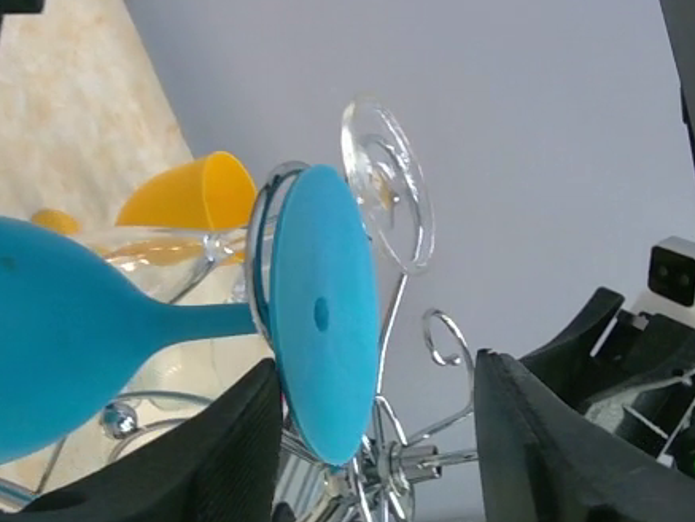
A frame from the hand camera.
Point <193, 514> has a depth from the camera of 76 mm.
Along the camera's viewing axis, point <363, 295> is 193 mm out.
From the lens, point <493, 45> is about 741 mm away.
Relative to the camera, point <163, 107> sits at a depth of 768 mm.
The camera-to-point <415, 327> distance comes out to 913 mm.
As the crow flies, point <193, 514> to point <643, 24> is 749 mm.
